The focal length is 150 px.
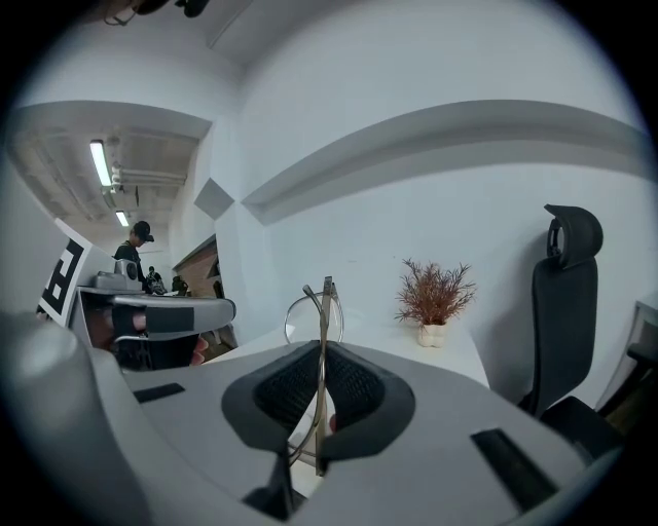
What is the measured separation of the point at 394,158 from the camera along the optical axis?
0.50 metres

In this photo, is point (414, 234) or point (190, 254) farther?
point (190, 254)

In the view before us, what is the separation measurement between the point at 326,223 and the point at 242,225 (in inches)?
20.02

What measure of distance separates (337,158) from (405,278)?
549 millimetres

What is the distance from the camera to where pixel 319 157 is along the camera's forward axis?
1.780ft

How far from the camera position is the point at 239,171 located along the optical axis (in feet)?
2.58

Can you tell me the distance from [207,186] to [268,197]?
0.38 metres

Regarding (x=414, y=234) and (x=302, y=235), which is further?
(x=302, y=235)

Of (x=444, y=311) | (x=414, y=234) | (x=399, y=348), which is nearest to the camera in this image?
(x=444, y=311)

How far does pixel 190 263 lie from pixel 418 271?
10.492ft

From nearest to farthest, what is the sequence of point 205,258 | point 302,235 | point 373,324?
point 373,324 < point 302,235 < point 205,258

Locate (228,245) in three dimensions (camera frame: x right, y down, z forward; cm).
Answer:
(-62.8, -11.7, 87.7)

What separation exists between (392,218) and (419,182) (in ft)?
0.54

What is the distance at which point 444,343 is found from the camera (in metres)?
0.39

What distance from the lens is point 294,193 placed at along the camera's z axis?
2.524 ft

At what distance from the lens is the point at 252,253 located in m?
0.86

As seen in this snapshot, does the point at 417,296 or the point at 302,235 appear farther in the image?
the point at 302,235

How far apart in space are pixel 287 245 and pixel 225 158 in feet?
2.17

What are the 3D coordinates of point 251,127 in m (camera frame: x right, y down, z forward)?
(-0.468, -0.824, 0.705)

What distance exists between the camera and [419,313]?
0.42 meters

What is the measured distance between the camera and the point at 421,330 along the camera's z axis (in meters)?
0.42

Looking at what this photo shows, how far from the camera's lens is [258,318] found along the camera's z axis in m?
0.85

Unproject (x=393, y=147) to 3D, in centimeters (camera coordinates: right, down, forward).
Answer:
(24.8, -44.5, 48.7)
